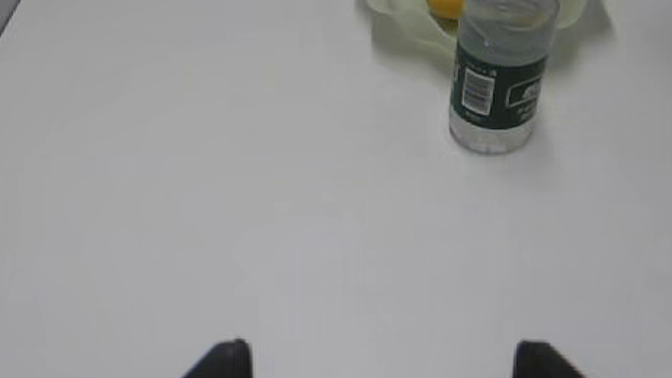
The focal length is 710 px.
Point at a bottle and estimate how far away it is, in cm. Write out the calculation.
Location: (511, 2)
Edges: (464, 6), (555, 24)
Span in pixels = sqrt((555 - 464)**2 + (24 - 6)**2) = 93 px
True span ~ 5.4 cm
Depth = focal length * true span / span in pixels = 710 * 5.4 / 93 = 41.2 cm
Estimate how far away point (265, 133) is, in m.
0.504
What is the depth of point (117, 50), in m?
0.567
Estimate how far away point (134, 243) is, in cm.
44.0
